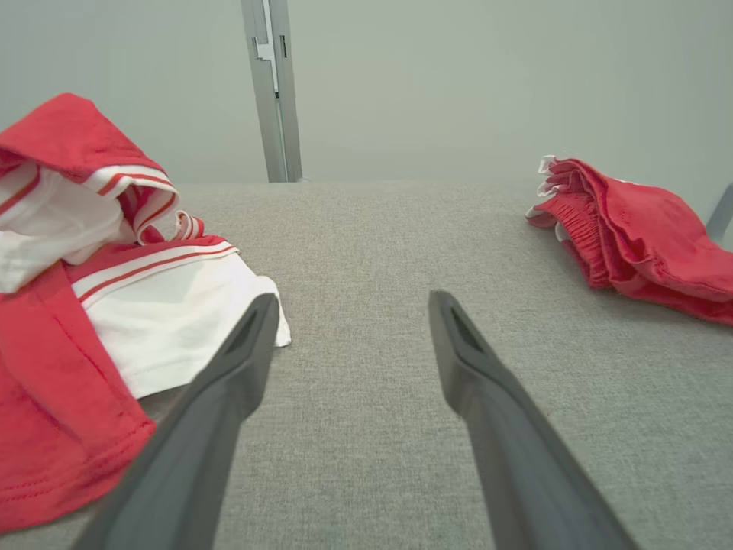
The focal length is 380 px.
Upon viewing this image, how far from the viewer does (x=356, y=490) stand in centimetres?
17.0

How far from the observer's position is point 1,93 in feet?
1.953

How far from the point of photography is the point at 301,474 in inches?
6.84

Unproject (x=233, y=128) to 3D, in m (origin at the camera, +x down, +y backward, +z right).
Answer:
(-0.252, -0.628, -0.229)

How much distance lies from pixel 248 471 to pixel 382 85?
0.629m

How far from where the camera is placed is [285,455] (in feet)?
0.590

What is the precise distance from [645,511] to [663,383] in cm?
8.3

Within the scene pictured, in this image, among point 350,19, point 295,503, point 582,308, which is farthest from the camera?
point 350,19

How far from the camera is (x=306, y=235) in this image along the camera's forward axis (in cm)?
33.1

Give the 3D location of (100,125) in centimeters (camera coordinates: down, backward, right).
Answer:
(-8.3, -19.5, -14.8)

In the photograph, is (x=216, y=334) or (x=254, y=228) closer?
(x=216, y=334)

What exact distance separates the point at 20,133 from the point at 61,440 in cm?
14.7

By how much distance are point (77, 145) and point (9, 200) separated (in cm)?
4.2

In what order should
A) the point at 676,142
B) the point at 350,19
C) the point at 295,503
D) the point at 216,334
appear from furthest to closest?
the point at 676,142 > the point at 350,19 > the point at 216,334 > the point at 295,503

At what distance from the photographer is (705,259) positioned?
0.278 meters

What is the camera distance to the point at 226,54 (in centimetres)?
56.6

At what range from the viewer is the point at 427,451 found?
0.605ft

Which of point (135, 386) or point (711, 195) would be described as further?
point (711, 195)

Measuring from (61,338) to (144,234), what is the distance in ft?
0.331

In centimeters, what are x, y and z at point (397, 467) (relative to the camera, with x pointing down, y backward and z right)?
(9.0, -17.8, 1.4)

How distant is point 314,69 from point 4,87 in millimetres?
554

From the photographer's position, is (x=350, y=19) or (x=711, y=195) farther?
(x=711, y=195)

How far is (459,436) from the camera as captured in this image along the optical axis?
0.629 ft
